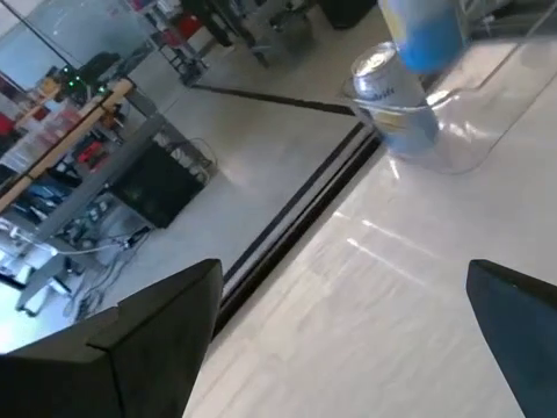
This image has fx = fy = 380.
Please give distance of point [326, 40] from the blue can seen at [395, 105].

3.44 m

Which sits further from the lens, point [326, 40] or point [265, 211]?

point [326, 40]

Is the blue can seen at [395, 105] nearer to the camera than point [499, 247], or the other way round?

point [499, 247]

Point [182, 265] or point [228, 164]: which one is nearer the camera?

point [182, 265]

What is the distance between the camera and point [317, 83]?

2.98 m

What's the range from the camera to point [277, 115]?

3.02 m

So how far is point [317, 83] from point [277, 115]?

0.41 m

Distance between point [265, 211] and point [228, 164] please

0.90 m

